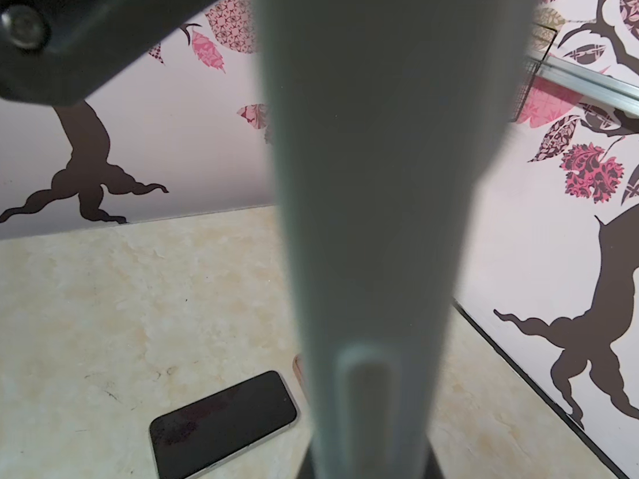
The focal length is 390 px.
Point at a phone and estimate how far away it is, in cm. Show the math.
Position in the image: (212, 429)
Opposite edges: (204, 397), (234, 456)
Size in pixels = √((234 − 204)² + (456 − 397)²) = 66 px
True size ≈ 6.9 cm
Distance from the camera = focal length × true size / size in pixels = 390 × 6.9 / 66 = 40.8 cm
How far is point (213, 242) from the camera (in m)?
0.673
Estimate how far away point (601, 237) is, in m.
0.562
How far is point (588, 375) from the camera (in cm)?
58.6
